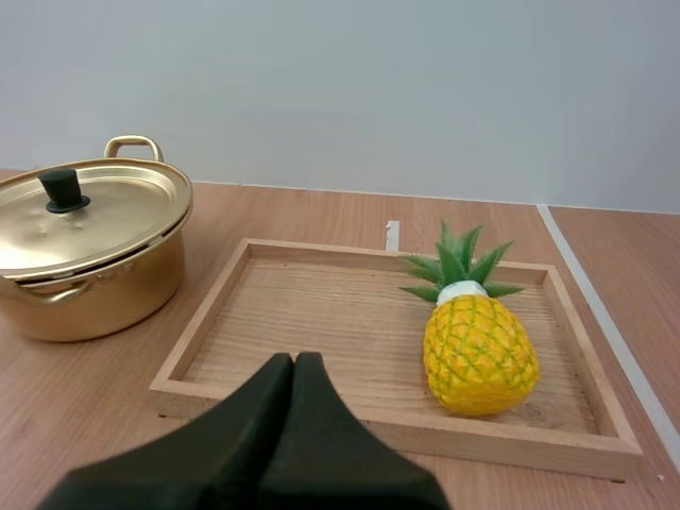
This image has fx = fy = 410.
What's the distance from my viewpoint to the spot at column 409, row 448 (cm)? 22.3 centimetres
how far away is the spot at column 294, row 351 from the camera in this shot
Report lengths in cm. 27.4 centimetres
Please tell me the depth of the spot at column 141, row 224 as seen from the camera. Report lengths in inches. 11.2 inches
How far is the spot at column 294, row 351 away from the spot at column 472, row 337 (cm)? 11.8 centimetres
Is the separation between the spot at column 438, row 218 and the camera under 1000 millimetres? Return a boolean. true
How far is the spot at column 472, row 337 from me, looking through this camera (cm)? 21.2 centimetres
